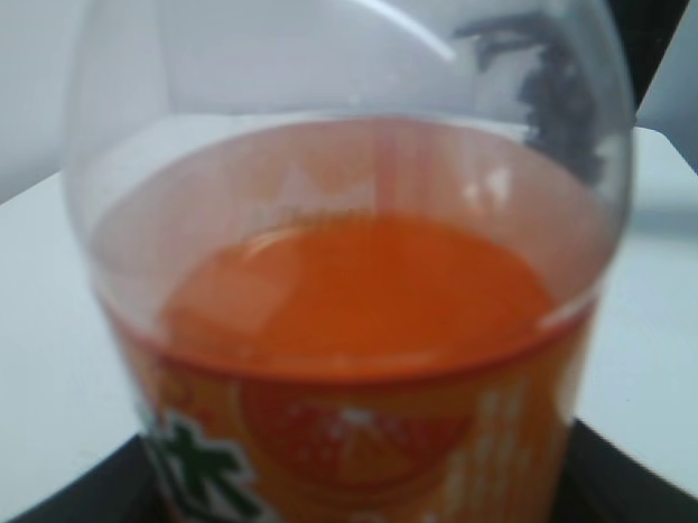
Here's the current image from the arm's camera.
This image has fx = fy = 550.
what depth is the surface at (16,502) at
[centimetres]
20.3 centimetres
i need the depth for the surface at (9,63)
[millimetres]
484 millimetres
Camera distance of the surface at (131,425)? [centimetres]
23.3 centimetres
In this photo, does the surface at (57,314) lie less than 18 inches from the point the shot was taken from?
yes
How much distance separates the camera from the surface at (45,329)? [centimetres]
29.0 centimetres
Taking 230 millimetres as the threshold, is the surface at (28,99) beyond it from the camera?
yes
